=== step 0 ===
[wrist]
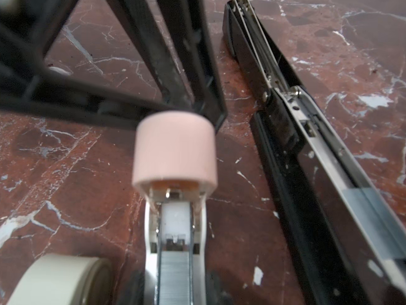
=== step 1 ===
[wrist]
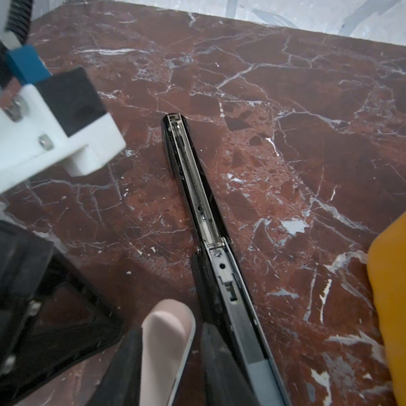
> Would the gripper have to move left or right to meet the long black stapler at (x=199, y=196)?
right
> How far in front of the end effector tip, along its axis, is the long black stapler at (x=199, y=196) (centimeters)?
10.4 centimeters
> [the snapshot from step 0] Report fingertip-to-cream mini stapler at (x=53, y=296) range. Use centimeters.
4.6 centimeters
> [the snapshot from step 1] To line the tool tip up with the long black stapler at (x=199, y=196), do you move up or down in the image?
up
